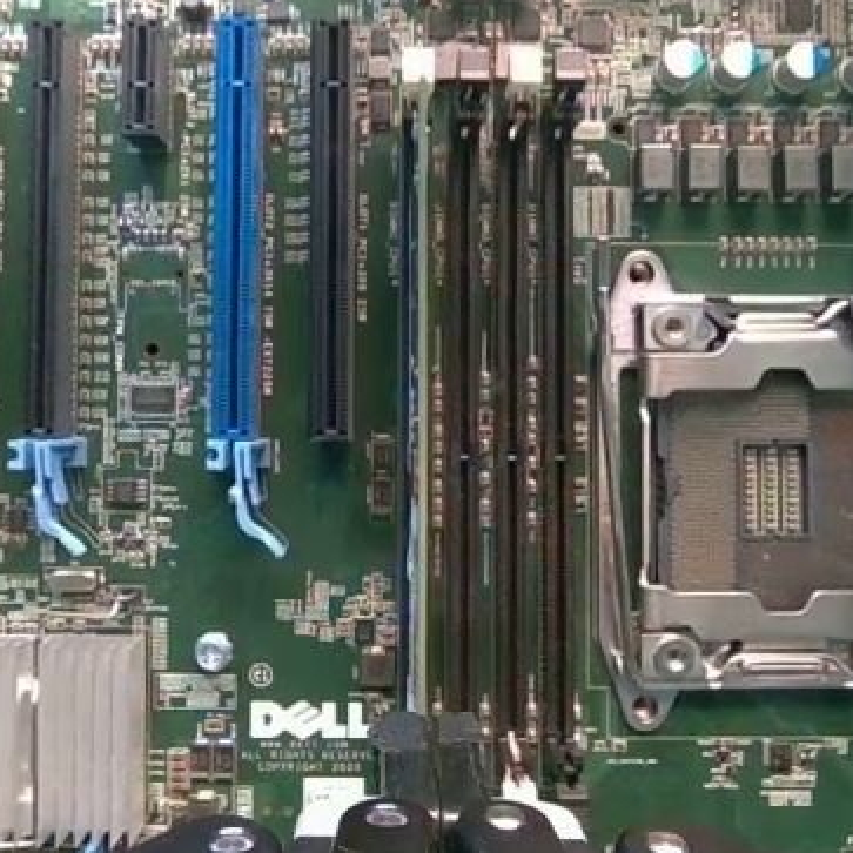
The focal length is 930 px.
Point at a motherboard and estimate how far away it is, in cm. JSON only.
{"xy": [309, 301], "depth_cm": 20.4}
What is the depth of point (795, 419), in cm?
20.0
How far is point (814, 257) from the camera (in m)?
0.204
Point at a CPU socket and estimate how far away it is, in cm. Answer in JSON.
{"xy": [774, 492], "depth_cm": 20.0}
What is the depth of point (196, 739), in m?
0.200
